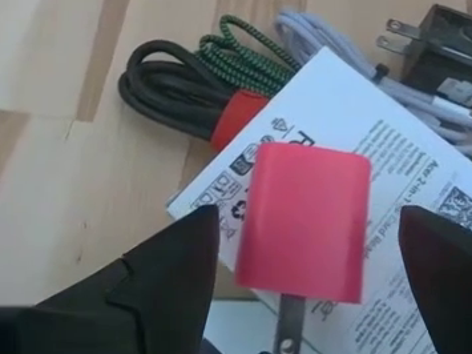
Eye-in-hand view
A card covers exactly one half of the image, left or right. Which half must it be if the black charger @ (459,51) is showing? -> left
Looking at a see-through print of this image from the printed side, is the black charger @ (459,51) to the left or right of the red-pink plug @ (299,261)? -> right
